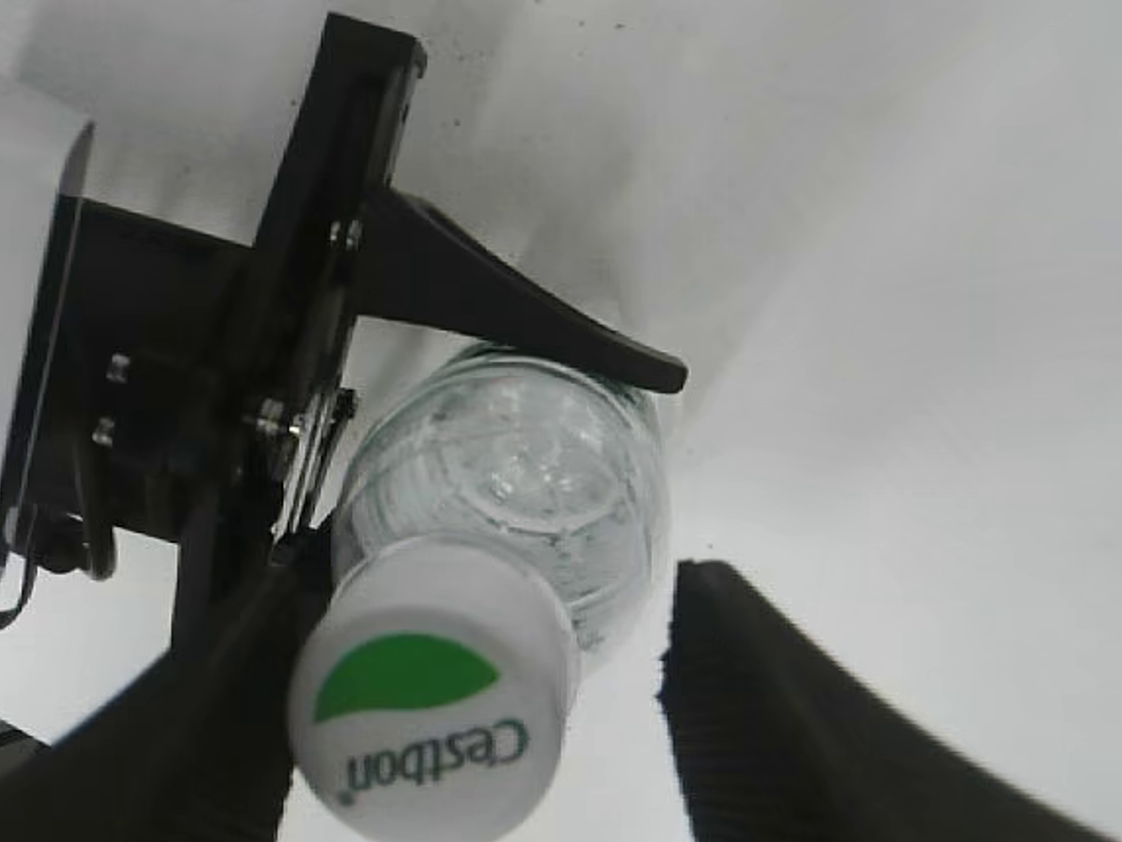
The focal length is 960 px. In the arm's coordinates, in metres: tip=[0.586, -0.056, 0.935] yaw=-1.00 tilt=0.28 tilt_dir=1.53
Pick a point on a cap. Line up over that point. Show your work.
Cap: pixel (436, 693)
Going straight down, the gripper lands at: (487, 638)
Error right in the image ≈ -0.002 m
Error up in the image ≈ 0.001 m
Image right, in the arm's axes = (cos(yaw), sin(yaw)) = (cos(-1.00), sin(-1.00)) = (0.540, -0.841)
Image up, in the arm's axes = (-sin(yaw), cos(yaw)) = (0.841, 0.540)
Move = error right × image right + error up × image up = -0.002 × (0.540, -0.841) + 0.001 × (0.841, 0.540) = (0.000, 0.002) m
New position = tip + move = (0.586, -0.056) + (0.000, 0.002) = (0.586, -0.054) m
Length of the move = √(0.000² + 0.002²) = 0.002 m
Lined up already (within 0.02 m)? 0.002 < 0.02, so yes
